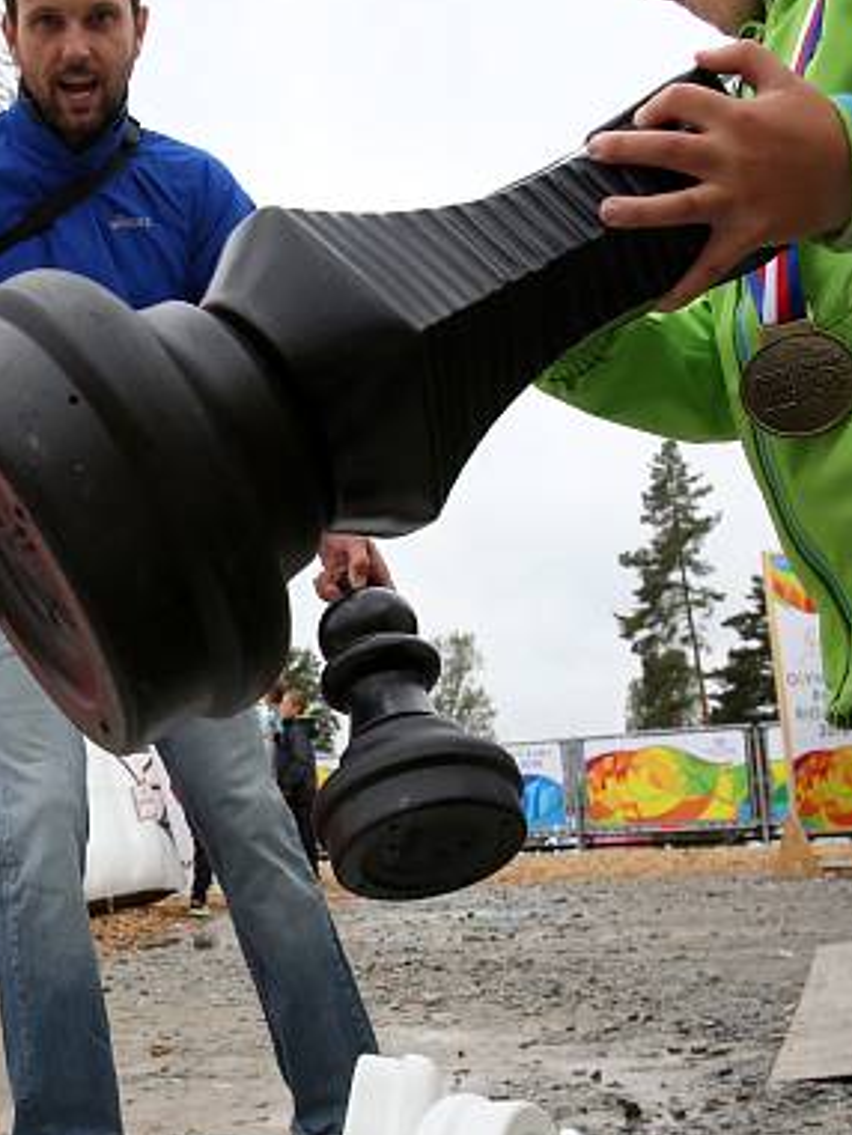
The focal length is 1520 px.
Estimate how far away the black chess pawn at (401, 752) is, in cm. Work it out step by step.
Edges: (389, 589), (389, 902)
Physical span ≈ 28.2 cm
Span in the image = 902 − 589 = 313 px
Distance = focal length × physical span ÷ span in the image = 1520 × 28.2 ÷ 313 = 136.9 cm
